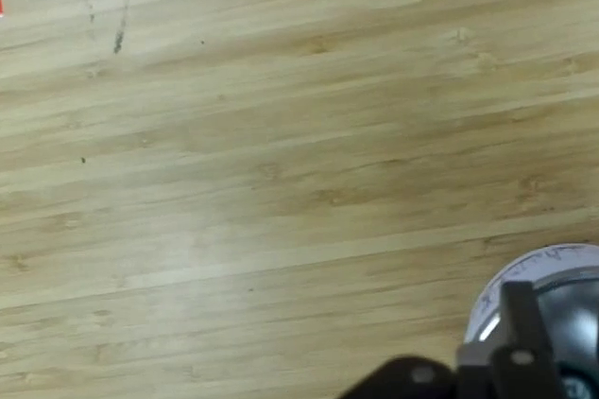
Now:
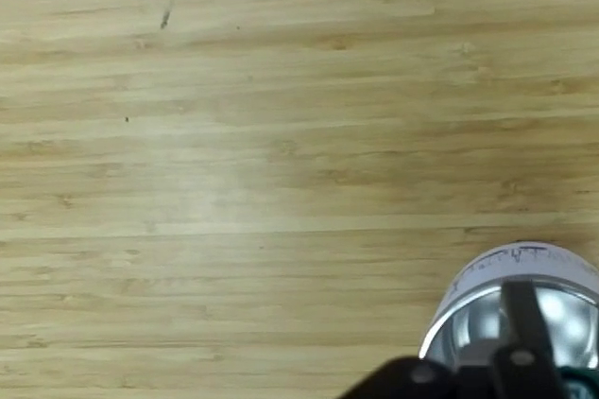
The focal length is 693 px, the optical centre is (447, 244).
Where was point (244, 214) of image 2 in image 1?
[228, 252]
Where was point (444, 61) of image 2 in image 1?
[440, 53]
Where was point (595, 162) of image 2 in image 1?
out of view
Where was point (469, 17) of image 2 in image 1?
[462, 0]
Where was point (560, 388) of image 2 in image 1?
on the gripper
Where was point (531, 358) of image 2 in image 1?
on the gripper
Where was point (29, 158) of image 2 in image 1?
out of view
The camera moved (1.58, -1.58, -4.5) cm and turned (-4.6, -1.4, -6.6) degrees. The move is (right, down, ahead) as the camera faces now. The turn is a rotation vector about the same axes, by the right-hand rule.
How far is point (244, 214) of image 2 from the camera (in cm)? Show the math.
Match in image 1: (228, 252)
Lens distortion: small
Without the rotation = (228, 252) rotated by (4.6, 1.4, 6.6) degrees = (249, 172)
Disparity in y = 172 - 214 = -42 px
Pixels from centre = 172 - 244 = -72 px
Depth = (focal length · move down - pixels from centre · move ahead) / disparity = (693 · (-1.58) - (-72) · (-4.5)) / (-42) = (-1094.94 - 324) / (-42) = -1418.94 / (-42) = 33.8 cm
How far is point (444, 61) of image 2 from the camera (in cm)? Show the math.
Match in image 1: (440, 53)
Lens distortion: small
Without the rotation = (440, 53) rotated by (4.6, 1.4, 6.6) degrees = (483, -7)
Disparity in y = -7 - 61 = -68 px
Pixels from centre = -7 - 244 = -251 px
Depth = (focal length · move down - pixels from centre · move ahead) / disparity = (693 · (-1.58) - (-251) · (-4.5)) / (-68) = (-1094.94 - 1129.5) / (-68) = -2224.44 / (-68) = 32.7 cm
